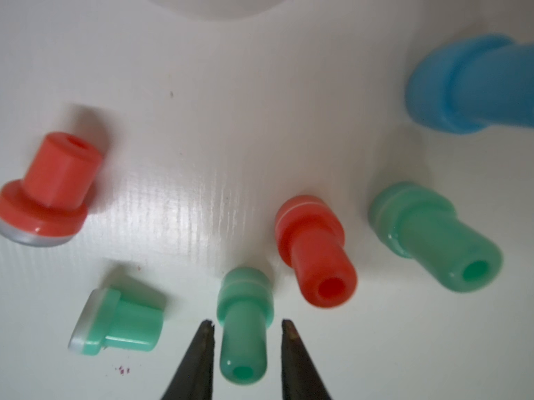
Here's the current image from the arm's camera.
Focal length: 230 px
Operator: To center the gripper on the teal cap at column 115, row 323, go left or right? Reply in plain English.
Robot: Left, I think.
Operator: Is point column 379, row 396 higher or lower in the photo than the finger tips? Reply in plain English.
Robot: In the photo, point column 379, row 396 appears lower than the finger tips.
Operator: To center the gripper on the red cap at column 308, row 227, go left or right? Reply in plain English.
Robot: Right, I think.
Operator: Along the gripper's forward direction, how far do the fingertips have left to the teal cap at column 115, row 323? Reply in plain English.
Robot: 0.8 cm forward.
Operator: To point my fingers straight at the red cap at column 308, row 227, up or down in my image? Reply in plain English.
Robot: Camera frame says up.
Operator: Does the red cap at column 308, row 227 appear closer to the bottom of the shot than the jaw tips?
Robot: No.
